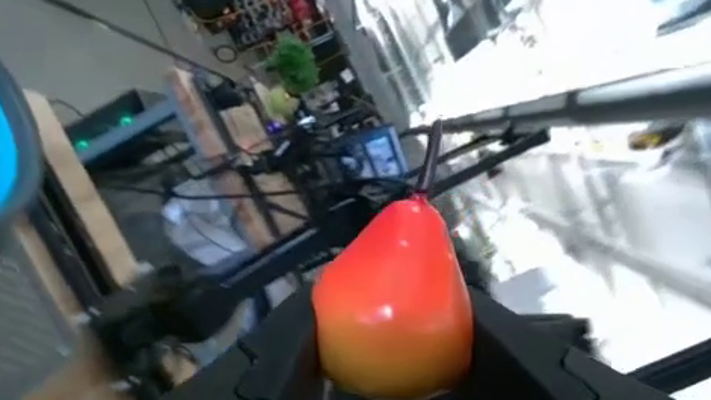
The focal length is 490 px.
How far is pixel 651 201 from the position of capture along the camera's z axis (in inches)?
119.61

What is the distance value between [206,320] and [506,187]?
158.19 inches

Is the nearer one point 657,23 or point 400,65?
point 657,23

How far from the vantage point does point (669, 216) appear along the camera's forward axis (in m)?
2.930

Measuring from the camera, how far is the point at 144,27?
4.083 metres

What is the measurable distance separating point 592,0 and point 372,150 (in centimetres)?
136.3

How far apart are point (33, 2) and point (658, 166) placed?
11.898ft

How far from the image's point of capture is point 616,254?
3.542 m

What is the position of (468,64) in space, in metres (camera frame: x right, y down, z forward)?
(0.966, -1.163, 4.300)

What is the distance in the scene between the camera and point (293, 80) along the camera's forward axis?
5.924 ft

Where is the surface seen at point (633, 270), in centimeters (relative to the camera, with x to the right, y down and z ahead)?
(190.8, 49.2, 340.4)

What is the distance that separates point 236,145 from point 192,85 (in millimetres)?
253

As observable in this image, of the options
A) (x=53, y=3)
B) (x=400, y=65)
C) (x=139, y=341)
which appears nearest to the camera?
(x=139, y=341)

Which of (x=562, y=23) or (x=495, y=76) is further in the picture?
(x=495, y=76)

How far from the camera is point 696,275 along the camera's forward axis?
2.895 meters

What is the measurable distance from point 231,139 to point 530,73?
249.0 centimetres

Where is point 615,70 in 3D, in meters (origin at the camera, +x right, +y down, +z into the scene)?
(1.365, -0.682, 2.652)

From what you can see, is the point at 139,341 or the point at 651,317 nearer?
the point at 139,341

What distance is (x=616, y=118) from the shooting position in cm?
238.9

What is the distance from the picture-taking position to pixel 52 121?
77.1 centimetres

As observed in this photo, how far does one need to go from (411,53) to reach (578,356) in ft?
16.260

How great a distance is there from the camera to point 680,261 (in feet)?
9.819

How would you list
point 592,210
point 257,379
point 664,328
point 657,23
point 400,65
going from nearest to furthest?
point 257,379
point 657,23
point 664,328
point 592,210
point 400,65
